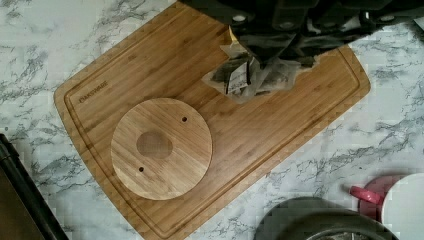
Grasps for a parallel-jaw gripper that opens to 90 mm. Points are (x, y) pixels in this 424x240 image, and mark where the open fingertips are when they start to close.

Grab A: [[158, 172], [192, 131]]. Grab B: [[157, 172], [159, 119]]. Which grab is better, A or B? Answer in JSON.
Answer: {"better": "B", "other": "slips"}

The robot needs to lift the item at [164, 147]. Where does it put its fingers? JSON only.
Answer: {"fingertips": [[150, 165], [161, 126]]}

